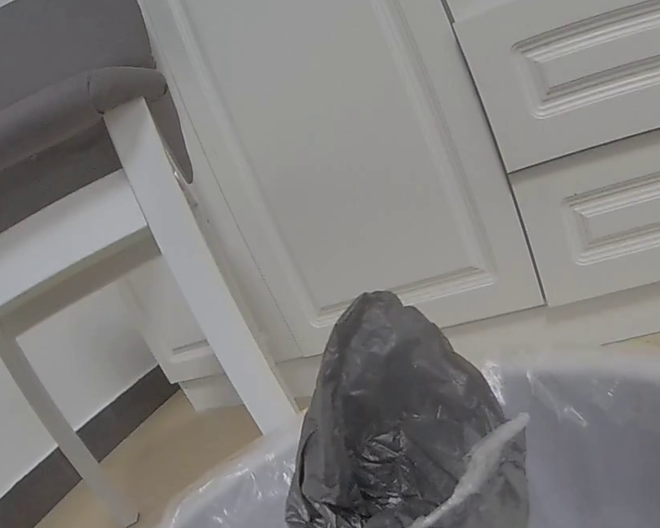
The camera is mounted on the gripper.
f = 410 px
Taking 55 centimeters as the threshold, is point (164, 417) beyond it from the camera? (yes/no) Answer: yes
depth check: point (300, 42) vs point (238, 133), which is farther Answer: point (238, 133)
Does point (92, 479) or point (146, 280) sit farther from the camera? Answer: point (146, 280)
Of point (263, 127) and point (90, 335), is the latter farther from the camera? (yes/no) Answer: yes
